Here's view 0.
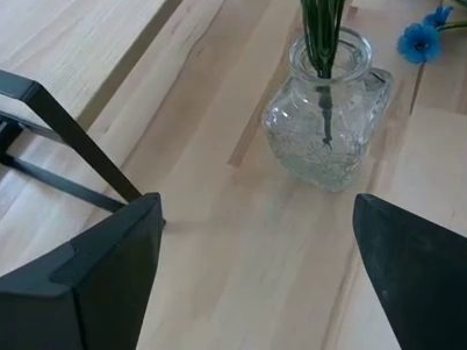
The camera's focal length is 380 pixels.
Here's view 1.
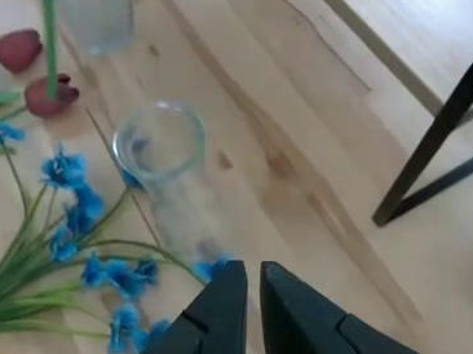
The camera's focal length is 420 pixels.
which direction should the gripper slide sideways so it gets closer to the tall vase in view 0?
right
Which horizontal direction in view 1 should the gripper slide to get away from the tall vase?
right
